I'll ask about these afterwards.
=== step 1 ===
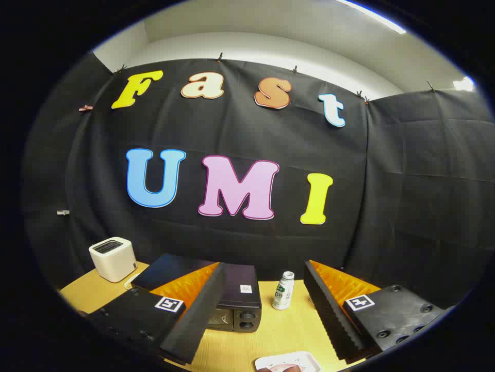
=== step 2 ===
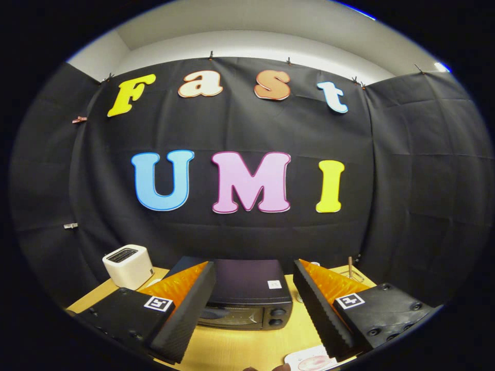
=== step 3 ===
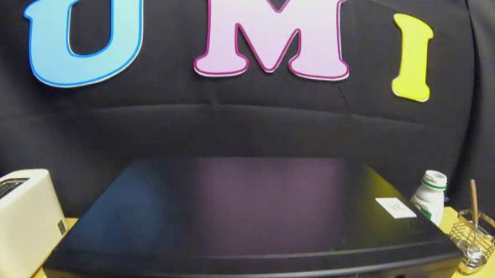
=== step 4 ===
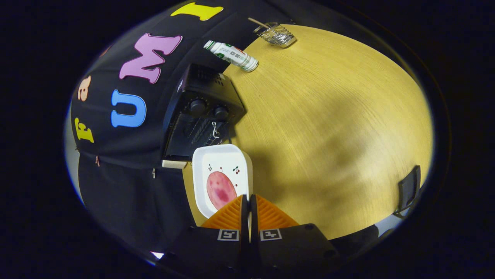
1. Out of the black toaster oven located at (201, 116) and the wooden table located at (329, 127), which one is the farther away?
black toaster oven
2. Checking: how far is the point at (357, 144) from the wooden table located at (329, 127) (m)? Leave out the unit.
0.064
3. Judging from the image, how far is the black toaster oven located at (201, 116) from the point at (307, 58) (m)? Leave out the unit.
0.317
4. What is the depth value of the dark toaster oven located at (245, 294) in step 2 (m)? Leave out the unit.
0.304
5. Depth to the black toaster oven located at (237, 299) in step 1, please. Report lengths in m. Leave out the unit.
0.304
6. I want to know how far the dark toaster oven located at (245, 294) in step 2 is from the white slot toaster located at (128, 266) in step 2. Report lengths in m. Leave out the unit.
0.435
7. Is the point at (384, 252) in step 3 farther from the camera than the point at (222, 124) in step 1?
No
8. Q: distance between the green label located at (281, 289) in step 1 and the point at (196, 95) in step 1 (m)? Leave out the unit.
1.061
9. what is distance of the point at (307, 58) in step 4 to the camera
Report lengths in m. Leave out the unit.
0.215
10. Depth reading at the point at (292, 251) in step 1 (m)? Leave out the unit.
0.792
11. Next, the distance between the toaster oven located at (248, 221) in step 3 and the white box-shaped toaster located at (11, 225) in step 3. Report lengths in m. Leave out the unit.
0.361
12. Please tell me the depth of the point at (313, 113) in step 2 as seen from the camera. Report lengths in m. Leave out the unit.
0.775
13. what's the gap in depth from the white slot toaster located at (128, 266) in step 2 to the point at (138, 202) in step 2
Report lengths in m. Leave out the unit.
0.291
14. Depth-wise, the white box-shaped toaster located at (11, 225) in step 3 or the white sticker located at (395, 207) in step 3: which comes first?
white sticker
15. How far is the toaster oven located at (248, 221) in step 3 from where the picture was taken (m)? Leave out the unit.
0.189
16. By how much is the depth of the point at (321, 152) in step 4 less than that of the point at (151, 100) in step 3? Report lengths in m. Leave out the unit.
0.366
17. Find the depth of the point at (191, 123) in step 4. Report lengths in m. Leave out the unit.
0.316
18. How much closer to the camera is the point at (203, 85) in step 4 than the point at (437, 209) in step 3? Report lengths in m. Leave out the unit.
0.066
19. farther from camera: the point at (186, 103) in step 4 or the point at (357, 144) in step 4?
point at (186, 103) in step 4
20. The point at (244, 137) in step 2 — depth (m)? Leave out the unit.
0.751
